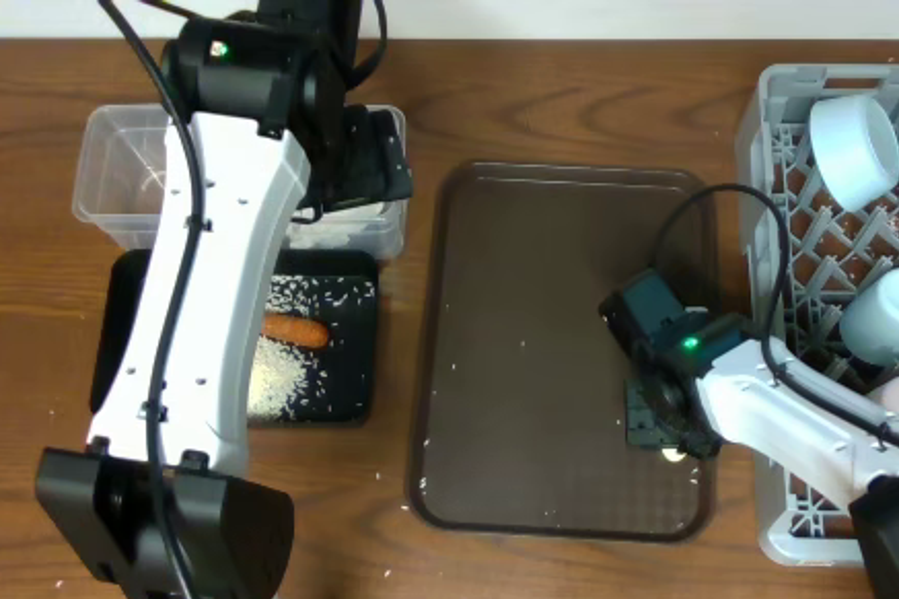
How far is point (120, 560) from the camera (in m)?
0.479
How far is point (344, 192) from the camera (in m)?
0.668
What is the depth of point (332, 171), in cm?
61.9
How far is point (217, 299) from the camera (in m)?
0.458
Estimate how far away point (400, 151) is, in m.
0.695
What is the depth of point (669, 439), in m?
0.827
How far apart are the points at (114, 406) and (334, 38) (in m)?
0.262
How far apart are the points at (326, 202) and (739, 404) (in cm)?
31.8
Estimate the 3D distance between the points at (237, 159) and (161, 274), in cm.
6.9
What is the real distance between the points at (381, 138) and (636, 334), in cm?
24.5
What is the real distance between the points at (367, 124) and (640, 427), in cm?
35.0
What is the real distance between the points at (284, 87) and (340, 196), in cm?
19.0
